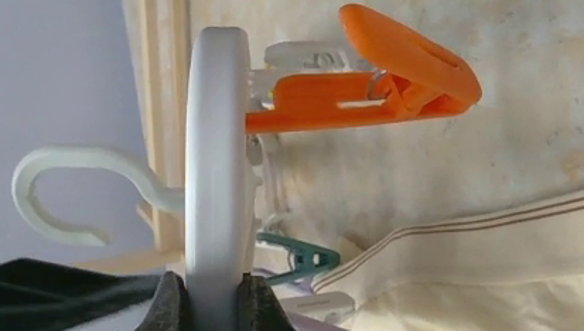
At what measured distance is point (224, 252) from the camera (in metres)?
0.126

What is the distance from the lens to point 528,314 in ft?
0.930

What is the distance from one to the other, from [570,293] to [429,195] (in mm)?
93

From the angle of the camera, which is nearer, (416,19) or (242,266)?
(242,266)

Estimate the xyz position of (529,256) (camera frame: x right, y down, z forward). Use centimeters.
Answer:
(10.9, 4.2, 28.9)

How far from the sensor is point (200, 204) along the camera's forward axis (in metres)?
0.127

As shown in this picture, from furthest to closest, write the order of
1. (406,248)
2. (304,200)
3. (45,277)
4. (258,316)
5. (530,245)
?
(304,200) > (406,248) > (530,245) > (45,277) > (258,316)

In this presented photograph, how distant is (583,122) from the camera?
0.259 metres

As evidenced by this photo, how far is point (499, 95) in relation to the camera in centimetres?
29.2

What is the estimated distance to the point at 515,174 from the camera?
291 millimetres

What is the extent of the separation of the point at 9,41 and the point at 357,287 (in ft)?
1.920

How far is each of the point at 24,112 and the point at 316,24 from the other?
0.475m

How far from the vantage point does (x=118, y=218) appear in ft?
2.598

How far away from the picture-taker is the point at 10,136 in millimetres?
726

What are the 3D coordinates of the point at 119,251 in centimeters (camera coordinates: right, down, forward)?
(-23.0, 11.4, 79.2)

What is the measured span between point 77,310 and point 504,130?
0.204 meters

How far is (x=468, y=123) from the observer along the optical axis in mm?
309

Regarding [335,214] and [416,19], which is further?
[335,214]

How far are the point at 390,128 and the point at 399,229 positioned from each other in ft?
0.202

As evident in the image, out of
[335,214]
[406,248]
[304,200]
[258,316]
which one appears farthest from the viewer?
[304,200]

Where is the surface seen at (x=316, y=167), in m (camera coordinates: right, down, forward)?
(0.016, 0.002, 0.434)

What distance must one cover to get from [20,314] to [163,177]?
0.421 metres

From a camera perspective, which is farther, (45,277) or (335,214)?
(335,214)
